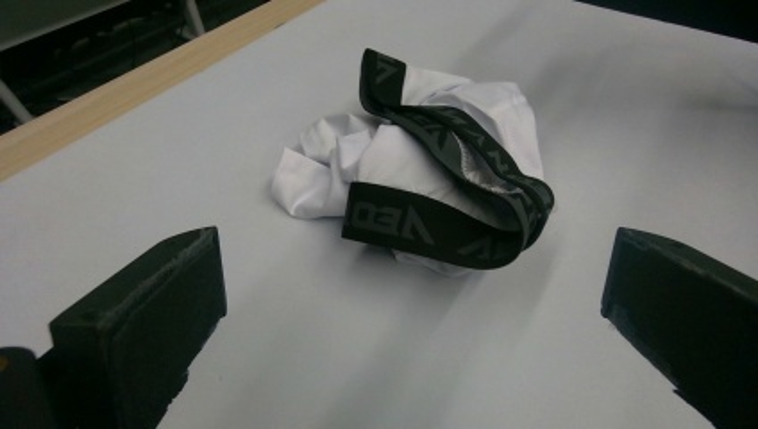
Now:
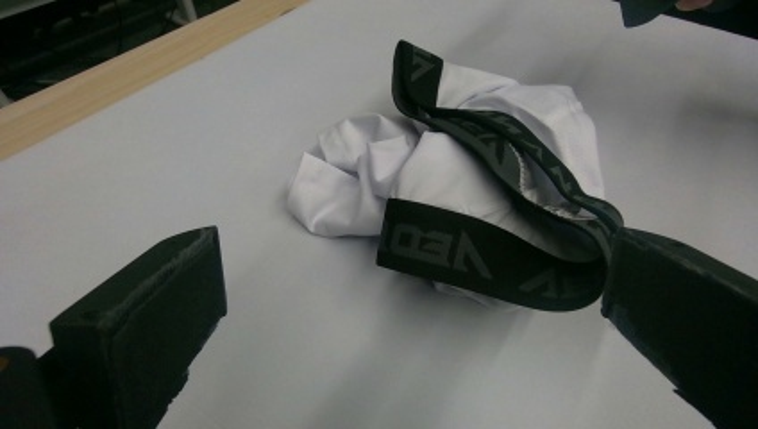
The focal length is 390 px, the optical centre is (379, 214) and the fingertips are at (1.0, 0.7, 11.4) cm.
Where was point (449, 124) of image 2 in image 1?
[402, 118]
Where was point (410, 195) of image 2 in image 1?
[367, 178]
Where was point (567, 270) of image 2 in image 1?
[502, 237]
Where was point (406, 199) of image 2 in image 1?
[364, 181]
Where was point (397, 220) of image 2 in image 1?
[357, 199]
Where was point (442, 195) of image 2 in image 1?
[393, 177]
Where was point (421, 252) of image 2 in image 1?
[375, 224]
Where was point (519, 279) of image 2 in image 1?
[458, 245]
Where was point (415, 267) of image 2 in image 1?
[371, 237]
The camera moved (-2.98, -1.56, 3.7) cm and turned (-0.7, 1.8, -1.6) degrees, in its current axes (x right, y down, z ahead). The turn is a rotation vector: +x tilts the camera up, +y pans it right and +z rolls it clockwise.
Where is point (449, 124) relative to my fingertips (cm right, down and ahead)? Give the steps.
In image 1: (402, 118)
Lens distortion: small
With the camera's turn undone = (402, 118) rotated by (0.7, -1.8, 1.6) degrees = (393, 114)
Shift in x = 393 − 449 = -56 px
Pixels from centre = 393 − 379 = 14 px
Depth = (focal length × move right − pixels from centre × move ahead) ÷ shift = (390 × (-2.98) − 14 × 3.7) ÷ (-56) = (-1162.2 − 51.8) ÷ (-56) = -1214 ÷ (-56) = 21.7 cm
Right of the camera = (x − centre x) × depth ÷ focal length = (449 − 379) × 21.7 ÷ 390 = 3.9 cm
Down from the camera = (y − centre y) × depth ÷ focal length = (124 − 214) × 21.7 ÷ 390 = -5.0 cm
Offset = (right, down, depth) − fingertips = (3.9, -5.0, 21.7) − (1.0, 0.7, 11.4) = (2.9, -5.7, 10.3) cm
If I closed now, would that point be between the fingertips? no
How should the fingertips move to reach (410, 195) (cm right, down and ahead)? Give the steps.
In image 1: (367, 178)
Lens distortion: small
With the camera's turn undone = (367, 178) rotated by (0.7, -1.8, 1.6) degrees = (356, 173)
Shift in x = 356 − 410 = -54 px
Pixels from centre = 356 − 379 = -23 px
Depth = (focal length × move right − pixels from centre × move ahead) ÷ shift = (390 × (-2.98) − (-23) × 3.7) ÷ (-54) = (-1162.2 − (-85.1)) ÷ (-54) = -1077.1 ÷ (-54) = 19.9 cm
Right of the camera = (x − centre x) × depth ÷ focal length = (410 − 379) × 19.9 ÷ 390 = 1.6 cm
Down from the camera = (y − centre y) × depth ÷ focal length = (195 − 214) × 19.9 ÷ 390 = -1.0 cm
Offset = (right, down, depth) − fingertips = (1.6, -1.0, 19.9) − (1.0, 0.7, 11.4) = (0.6, -1.7, 8.5) cm
If I closed now, would that point be between the fingertips? no
